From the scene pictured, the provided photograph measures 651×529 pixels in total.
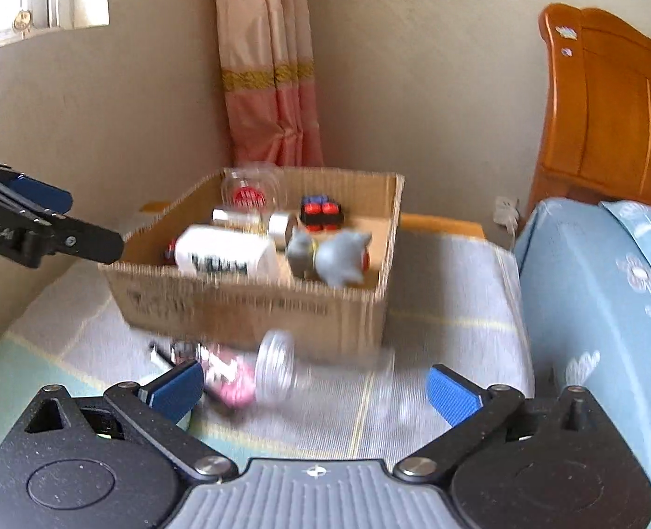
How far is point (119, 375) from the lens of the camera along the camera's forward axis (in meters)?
0.261

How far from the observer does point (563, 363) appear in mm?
566

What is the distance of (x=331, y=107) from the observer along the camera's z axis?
1062 mm

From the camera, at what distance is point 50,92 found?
35.7cm

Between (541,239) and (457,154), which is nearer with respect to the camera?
(541,239)

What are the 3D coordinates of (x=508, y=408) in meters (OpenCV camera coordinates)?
(0.048, 0.037, 0.075)

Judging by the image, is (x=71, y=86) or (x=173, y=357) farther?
(x=71, y=86)

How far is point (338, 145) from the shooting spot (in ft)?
3.713

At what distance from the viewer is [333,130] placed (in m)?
1.105

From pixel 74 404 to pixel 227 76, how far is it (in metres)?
0.870

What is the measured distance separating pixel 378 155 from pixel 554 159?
57.3cm

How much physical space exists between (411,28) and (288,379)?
3.482 feet

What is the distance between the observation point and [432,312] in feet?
1.058

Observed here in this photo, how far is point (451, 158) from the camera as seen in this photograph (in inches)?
41.80

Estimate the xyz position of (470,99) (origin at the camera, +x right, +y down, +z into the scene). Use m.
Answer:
(0.453, -0.521, 0.937)

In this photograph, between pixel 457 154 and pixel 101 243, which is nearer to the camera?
pixel 101 243

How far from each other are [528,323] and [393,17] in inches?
37.89

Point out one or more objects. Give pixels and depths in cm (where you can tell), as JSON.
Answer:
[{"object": "open brown cardboard box", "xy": [254, 305], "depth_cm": 24.8}, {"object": "dark printed label", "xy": [228, 256], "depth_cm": 27.6}, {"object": "blue flower-print cover", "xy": [608, 319], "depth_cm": 45.2}, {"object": "clear glass jar", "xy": [277, 368]}, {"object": "pink printed packet", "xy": [230, 380], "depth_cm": 23.4}, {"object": "pale striped cloth", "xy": [459, 301], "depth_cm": 33.5}]
